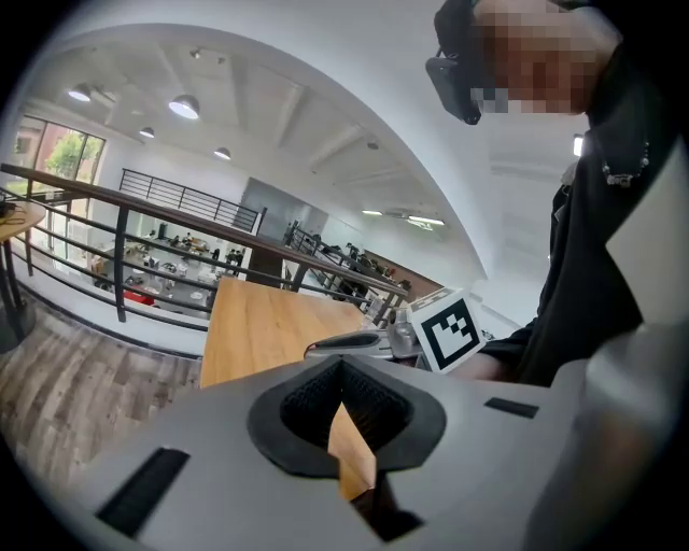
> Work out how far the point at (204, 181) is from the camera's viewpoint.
The point at (204, 181) is at a depth of 12.1 ft.
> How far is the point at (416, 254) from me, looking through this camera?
The camera sees the point at (416, 254) at a depth of 16.5 ft.
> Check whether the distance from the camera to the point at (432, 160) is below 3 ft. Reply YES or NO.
NO
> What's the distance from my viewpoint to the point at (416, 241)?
From where the picture was taken, the point at (416, 241) is about 16.7 ft away.
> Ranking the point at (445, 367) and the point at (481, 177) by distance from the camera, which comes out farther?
Between the point at (445, 367) and the point at (481, 177), the object deeper in the scene is the point at (481, 177).
